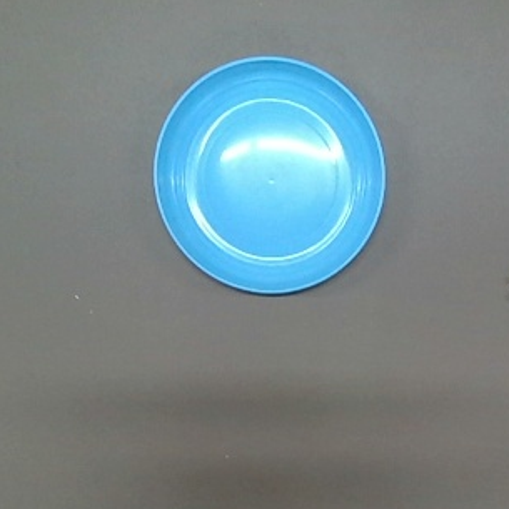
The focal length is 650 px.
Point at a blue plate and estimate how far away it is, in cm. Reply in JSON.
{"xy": [267, 157], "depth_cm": 57.0}
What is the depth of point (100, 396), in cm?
60.7
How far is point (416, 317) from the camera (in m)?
0.607
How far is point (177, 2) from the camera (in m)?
0.549
